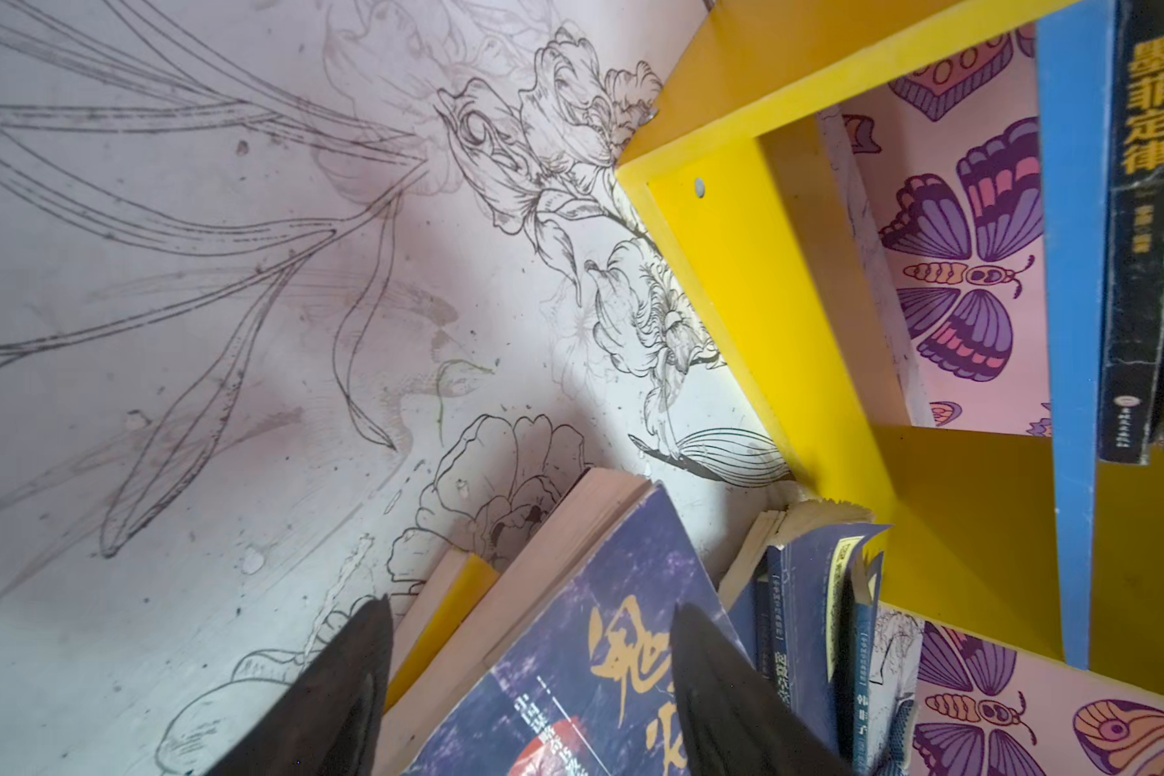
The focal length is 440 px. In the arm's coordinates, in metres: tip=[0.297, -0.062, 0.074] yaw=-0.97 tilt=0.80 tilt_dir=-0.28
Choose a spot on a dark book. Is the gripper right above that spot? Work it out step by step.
Dark book: at (569, 707)
Where the gripper would land: (400, 543)
Gap right in the image ~ 0.039 m
Gap up in the image ~ -0.046 m
Image right, in the arm's axes = (cos(yaw), sin(yaw)) = (cos(-0.97), sin(-0.97)) = (0.565, -0.825)
Image up, in the arm's axes = (-sin(yaw), cos(yaw)) = (0.825, 0.565)
Move = gap right * image right + gap up * image up = 0.039 * (0.565, -0.825) + (-0.046) * (0.825, 0.565) = (-0.016, -0.058) m
New position = tip + move = (0.297, -0.062) + (-0.016, -0.058) = (0.281, -0.120) m
Length of the move = sqrt((-0.016)**2 + (-0.058)**2) = 0.060 m
Lined up (within 0.02 m)? 0.060 >= 0.02, so no
